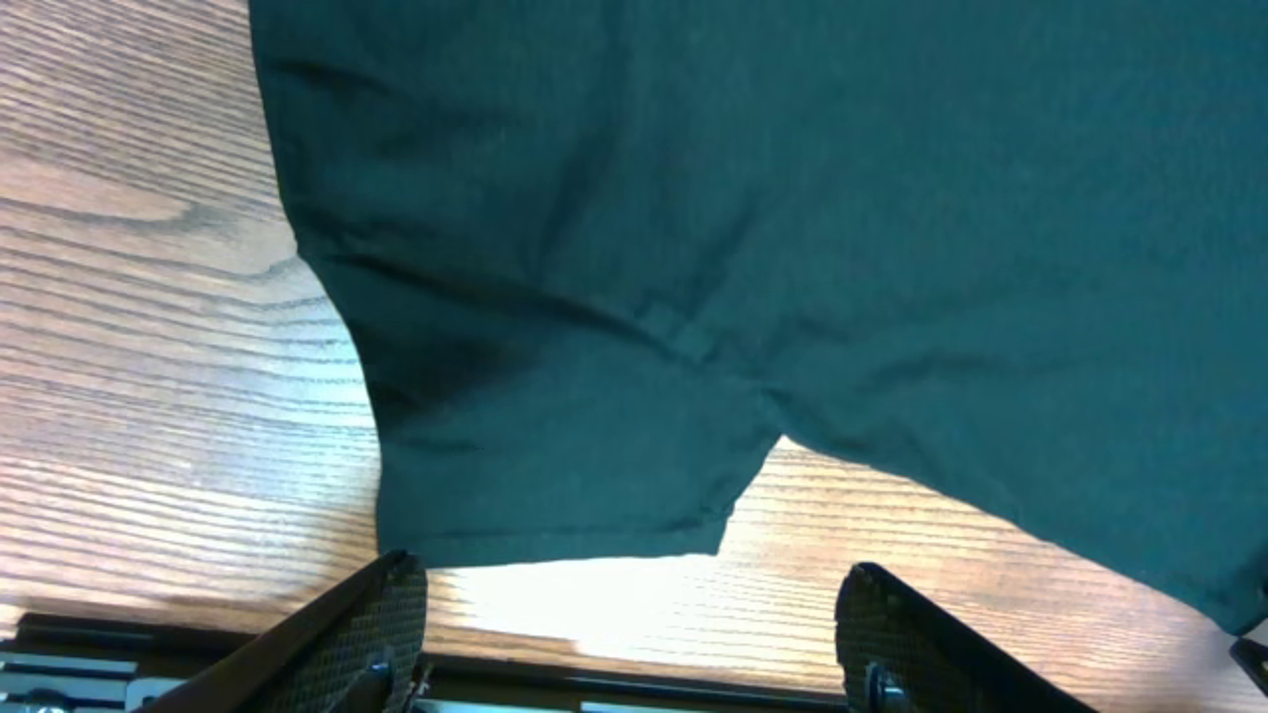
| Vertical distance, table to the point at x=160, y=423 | 0.0 cm |
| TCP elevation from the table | 15.8 cm |
